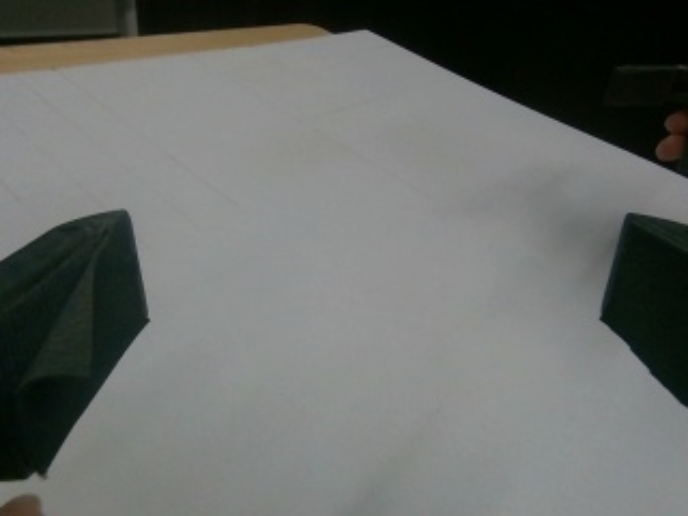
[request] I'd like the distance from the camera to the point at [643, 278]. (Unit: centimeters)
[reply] It's 7.9 cm away.
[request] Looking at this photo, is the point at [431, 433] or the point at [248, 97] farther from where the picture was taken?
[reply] The point at [248, 97], I'd say.
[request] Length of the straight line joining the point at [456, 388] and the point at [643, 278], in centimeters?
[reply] roughly 14.6 cm
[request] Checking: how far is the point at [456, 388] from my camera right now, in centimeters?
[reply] About 21.4 cm from the camera.
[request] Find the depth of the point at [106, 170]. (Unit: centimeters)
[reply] It's 28.1 cm away.
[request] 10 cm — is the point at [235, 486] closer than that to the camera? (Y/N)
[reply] N
